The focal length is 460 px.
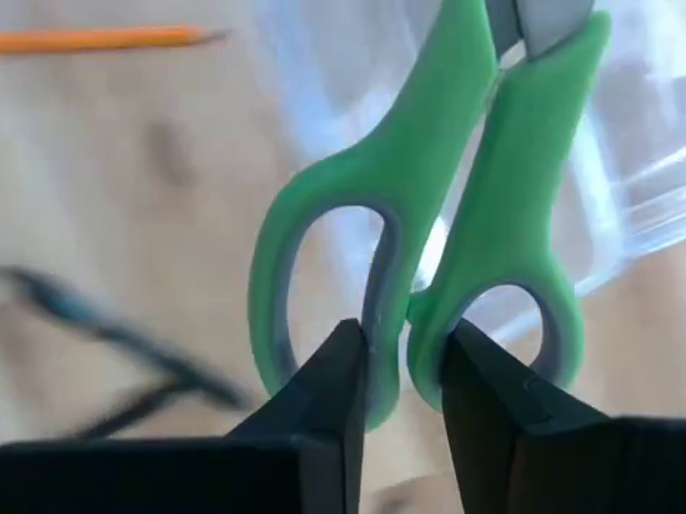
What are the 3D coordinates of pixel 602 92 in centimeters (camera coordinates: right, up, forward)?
(13.0, 8.3, 22.9)

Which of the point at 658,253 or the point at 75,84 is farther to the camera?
the point at 658,253

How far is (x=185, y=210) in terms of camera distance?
22.4 centimetres

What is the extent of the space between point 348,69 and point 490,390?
0.187 meters

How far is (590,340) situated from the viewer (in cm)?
24.6

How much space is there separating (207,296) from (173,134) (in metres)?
0.079

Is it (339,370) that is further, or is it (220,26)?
(220,26)

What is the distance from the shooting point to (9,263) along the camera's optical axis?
22.3 cm

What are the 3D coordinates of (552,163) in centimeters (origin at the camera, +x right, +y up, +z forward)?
(4.0, 1.8, 8.7)

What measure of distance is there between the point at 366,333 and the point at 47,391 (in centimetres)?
21.0

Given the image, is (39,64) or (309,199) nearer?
(309,199)

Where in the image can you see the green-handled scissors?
(439, 214)

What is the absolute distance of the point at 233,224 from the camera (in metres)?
0.226

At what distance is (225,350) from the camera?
0.235 metres

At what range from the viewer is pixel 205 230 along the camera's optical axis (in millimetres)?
226

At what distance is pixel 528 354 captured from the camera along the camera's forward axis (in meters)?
0.243

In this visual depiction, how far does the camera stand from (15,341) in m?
0.228

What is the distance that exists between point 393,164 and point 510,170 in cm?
2.2
